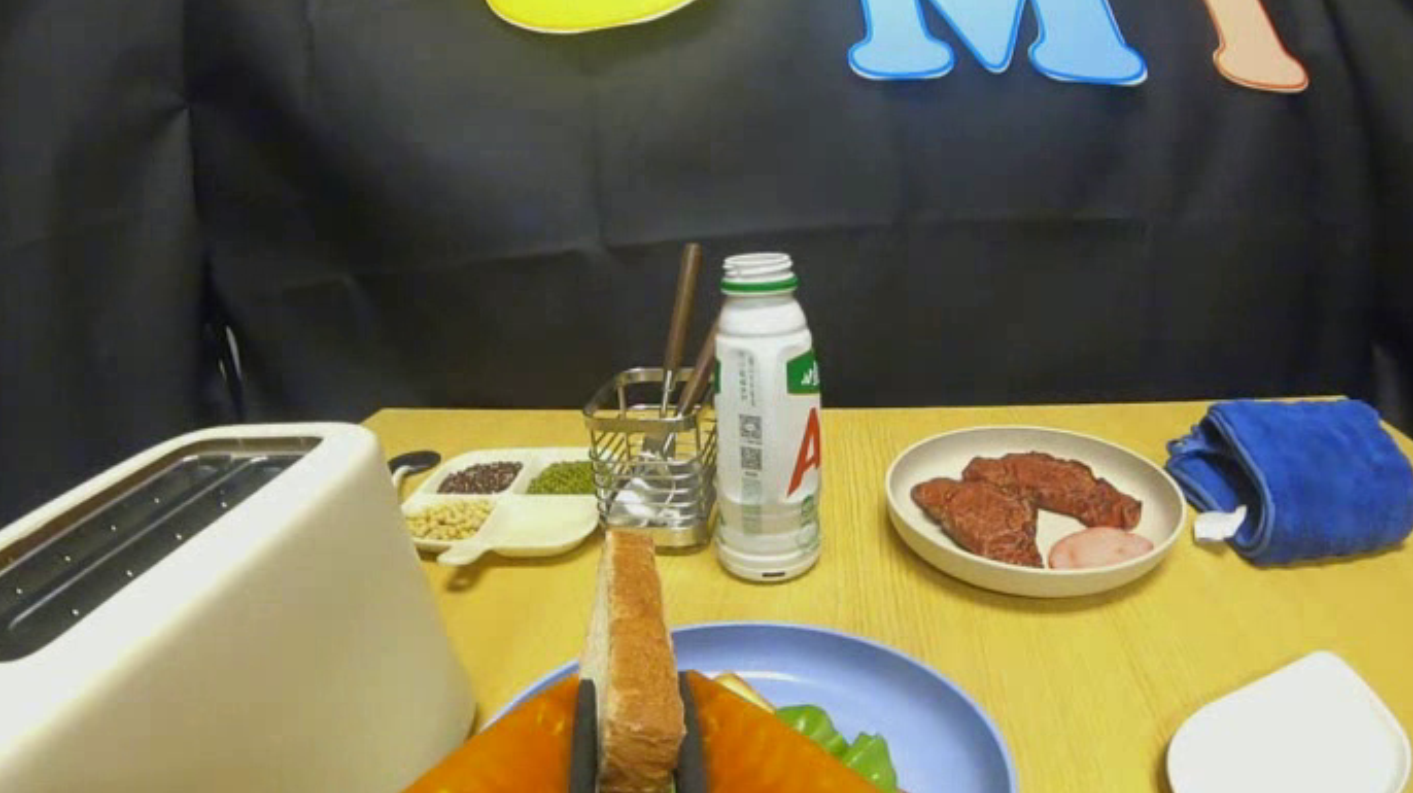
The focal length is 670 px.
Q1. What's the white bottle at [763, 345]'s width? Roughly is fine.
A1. Close to 0.05 m.

